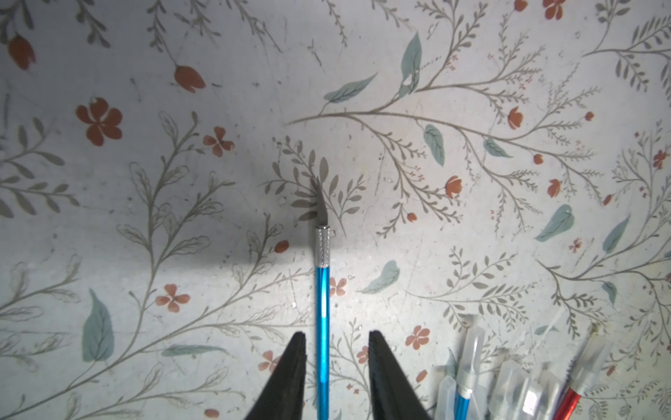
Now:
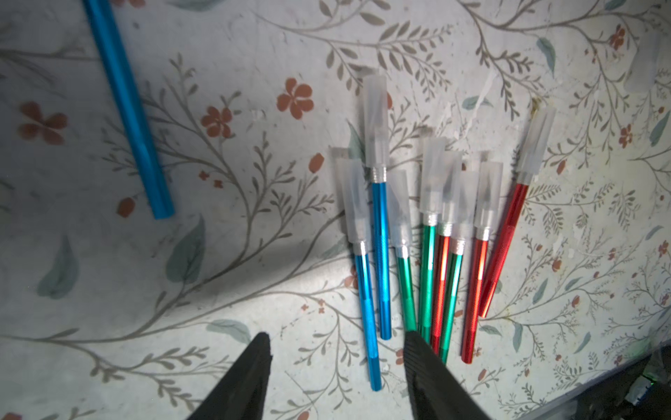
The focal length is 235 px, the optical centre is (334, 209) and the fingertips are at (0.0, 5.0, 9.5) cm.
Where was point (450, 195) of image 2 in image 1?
[516, 403]
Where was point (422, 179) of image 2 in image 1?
[495, 386]
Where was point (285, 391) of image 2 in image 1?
out of view
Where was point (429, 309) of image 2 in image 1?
out of view
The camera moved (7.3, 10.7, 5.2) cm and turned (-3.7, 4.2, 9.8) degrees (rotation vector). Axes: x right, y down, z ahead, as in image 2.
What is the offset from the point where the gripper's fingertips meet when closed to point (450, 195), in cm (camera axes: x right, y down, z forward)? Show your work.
Same point in image 1: (516, 403)
Lens distortion: small, but non-square pixels can throw off triangulation
Depth by eye ≈ 13.7 cm
Right of the camera = (x - centre x) × depth / focal length = (450 - 334) × 13.7 / 235 = 6.8 cm
Down from the camera = (y - centre y) × depth / focal length = (195 - 209) × 13.7 / 235 = -0.8 cm
From the fingertips = (right, down, depth) - fingertips = (6.8, -0.8, 13.7) - (0.0, 5.0, 9.5) = (6.8, -5.8, 4.2) cm
Between the fingers? no
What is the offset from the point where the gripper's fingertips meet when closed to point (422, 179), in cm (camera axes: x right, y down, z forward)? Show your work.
Same point in image 1: (495, 386)
Lens distortion: small, but non-square pixels can throw off triangulation
Depth by eye ≈ 13.6 cm
Right of the camera = (x - centre x) × depth / focal length = (422 - 334) × 13.6 / 235 = 5.1 cm
Down from the camera = (y - centre y) × depth / focal length = (179 - 209) × 13.6 / 235 = -1.7 cm
From the fingertips = (right, down, depth) - fingertips = (5.1, -1.7, 13.6) - (0.0, 5.0, 9.5) = (5.1, -6.7, 4.1) cm
Between the fingers? no
